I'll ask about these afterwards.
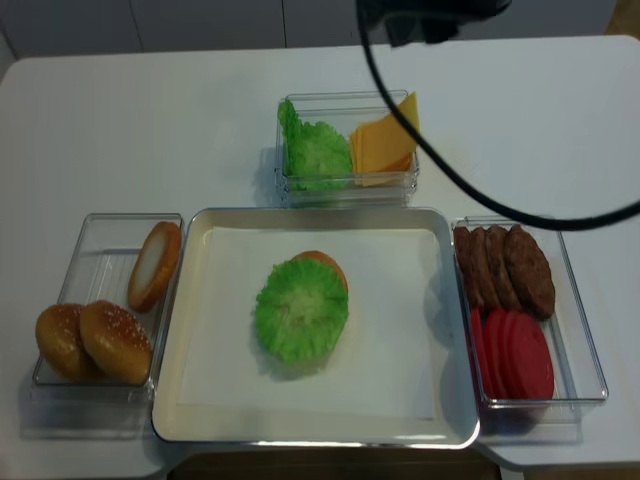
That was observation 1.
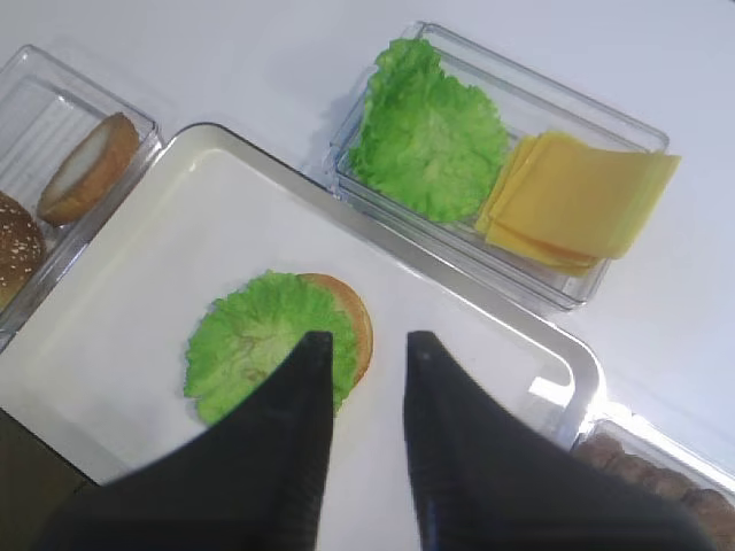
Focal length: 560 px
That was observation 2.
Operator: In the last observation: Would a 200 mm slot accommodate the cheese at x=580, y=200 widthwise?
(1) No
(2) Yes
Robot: (2)
